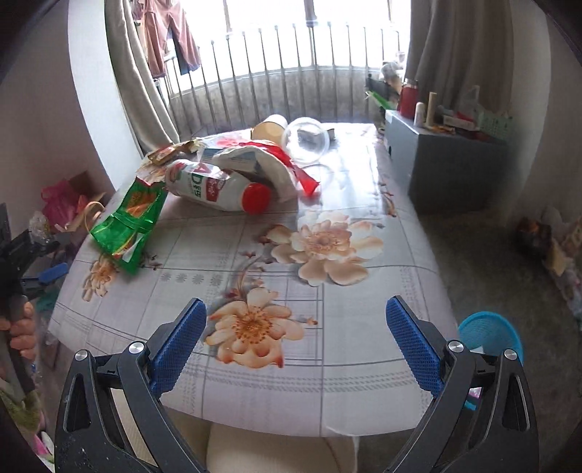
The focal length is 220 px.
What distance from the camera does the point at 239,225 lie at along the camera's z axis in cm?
29.0

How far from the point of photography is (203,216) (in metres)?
0.314

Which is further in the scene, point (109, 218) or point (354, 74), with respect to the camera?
point (354, 74)

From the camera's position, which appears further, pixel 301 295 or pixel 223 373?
pixel 301 295

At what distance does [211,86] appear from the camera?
1651 millimetres

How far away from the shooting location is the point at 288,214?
293 millimetres

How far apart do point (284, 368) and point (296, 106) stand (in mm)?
2161

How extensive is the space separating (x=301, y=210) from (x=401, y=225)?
0.132 metres

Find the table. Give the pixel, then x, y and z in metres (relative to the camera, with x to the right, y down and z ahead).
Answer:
(364,309), at (0.059, 0.065, 0.190)

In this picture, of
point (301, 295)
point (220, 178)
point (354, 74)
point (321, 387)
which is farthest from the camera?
point (354, 74)

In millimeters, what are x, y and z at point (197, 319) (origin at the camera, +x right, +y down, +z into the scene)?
(-51, 40, 97)

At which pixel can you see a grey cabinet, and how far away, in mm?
(447, 164), 743 mm

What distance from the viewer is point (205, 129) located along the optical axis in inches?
73.35

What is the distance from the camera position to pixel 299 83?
5.480 ft

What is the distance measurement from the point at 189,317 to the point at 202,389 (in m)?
0.115

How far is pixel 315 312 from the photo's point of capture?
0.638 ft

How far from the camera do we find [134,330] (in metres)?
0.187

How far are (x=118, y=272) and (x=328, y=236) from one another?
0.312 metres

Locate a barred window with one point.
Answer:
(284,55)

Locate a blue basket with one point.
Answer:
(491, 335)

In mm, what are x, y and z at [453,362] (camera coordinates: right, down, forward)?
(53, 43, 55)
